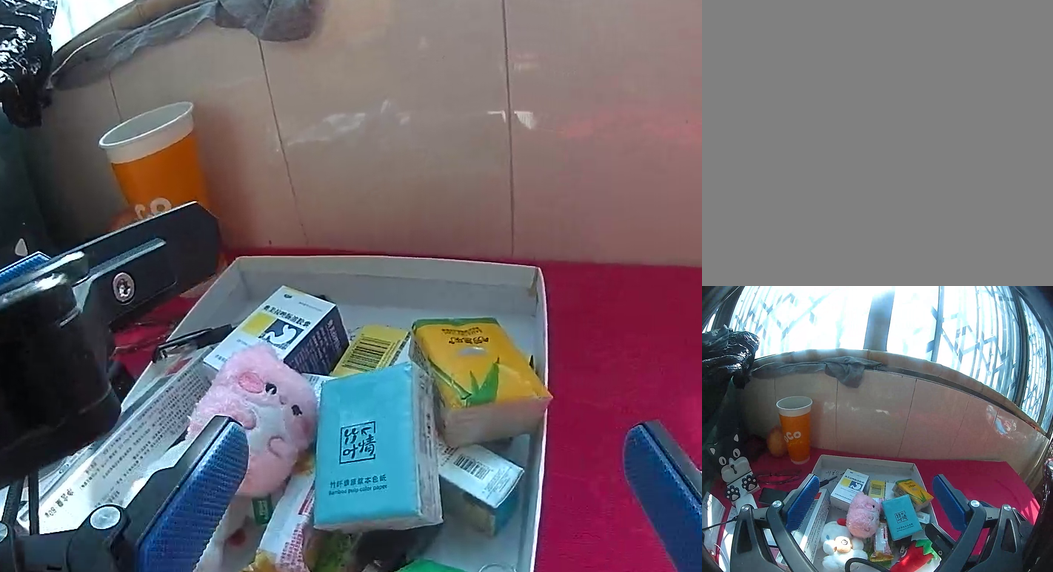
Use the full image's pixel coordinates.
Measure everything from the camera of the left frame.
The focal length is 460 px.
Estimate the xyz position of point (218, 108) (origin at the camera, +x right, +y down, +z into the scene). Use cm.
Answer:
(-12.7, -16.2, 38.9)

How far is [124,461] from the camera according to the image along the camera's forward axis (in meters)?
0.221

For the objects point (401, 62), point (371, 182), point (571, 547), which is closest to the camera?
point (571, 547)

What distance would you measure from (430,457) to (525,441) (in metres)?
0.064

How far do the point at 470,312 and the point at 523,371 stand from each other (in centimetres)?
12.0

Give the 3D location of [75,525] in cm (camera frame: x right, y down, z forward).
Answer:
(-14.9, 11.8, 18.2)

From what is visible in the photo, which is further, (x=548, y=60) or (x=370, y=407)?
(x=548, y=60)

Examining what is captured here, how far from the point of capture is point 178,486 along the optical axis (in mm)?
81

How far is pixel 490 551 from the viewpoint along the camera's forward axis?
0.189 metres

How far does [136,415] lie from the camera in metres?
0.237

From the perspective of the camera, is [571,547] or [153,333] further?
[153,333]

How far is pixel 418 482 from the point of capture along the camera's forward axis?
0.169 metres

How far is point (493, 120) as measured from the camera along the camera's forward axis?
0.318 metres

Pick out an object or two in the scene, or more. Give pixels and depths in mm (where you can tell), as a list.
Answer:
- white tray [534,334]
- teal tissue pack [378,446]: 183 mm

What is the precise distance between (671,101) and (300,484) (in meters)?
0.349

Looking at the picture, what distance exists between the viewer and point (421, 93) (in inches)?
12.82

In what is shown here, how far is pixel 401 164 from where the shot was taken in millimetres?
365

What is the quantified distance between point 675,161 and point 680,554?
12.71 inches
